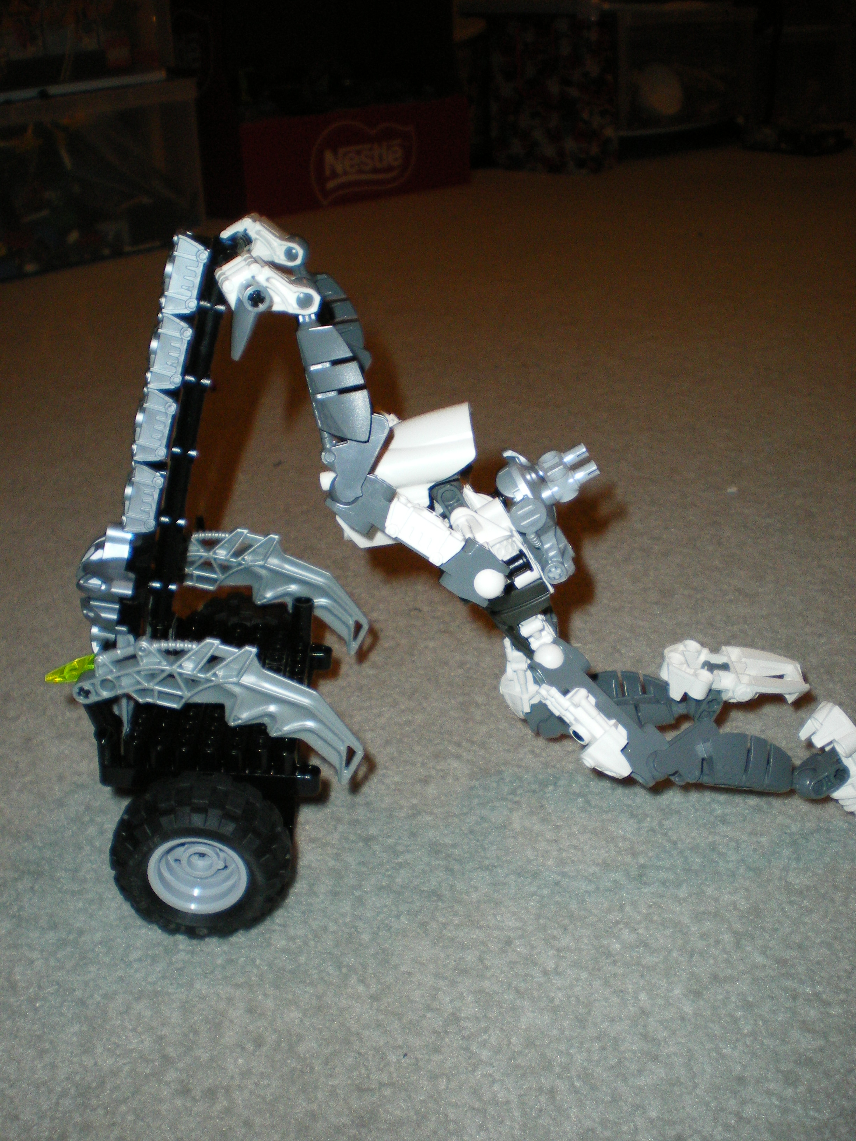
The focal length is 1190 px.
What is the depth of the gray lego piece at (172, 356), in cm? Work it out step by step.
Edge pixels: (174, 317), (158, 390)
Actual size: about 2.3 cm
Size in the image = sqrt((174 - 158)^2 + (390 - 317)^2) = 75 px
Depth = focal length * actual size / size in the image = 1190 * 2.3 / 75 = 36.5 cm
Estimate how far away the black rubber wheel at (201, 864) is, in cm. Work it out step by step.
Edge pixels: (110, 857), (293, 857)
Actual size: about 5.9 cm
Size in the image = 293 - 110 = 183 px
Depth = focal length * actual size / size in the image = 1190 * 5.9 / 183 = 38.4 cm
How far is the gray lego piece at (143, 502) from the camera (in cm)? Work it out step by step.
Edge pixels: (147, 466), (135, 533)
Actual size: about 2.2 cm
Size in the image = sqrt((147 - 135)^2 + (533 - 466)^2) = 68 px
Depth = focal length * actual size / size in the image = 1190 * 2.2 / 68 = 38.5 cm
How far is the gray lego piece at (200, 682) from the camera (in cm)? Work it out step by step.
Edge pixels: (93, 666), (363, 748)
Actual size: about 8.9 cm
Size in the image = sqrt((363 - 93)^2 + (748 - 666)^2) = 282 px
Depth = focal length * actual size / size in the image = 1190 * 8.9 / 282 = 37.6 cm
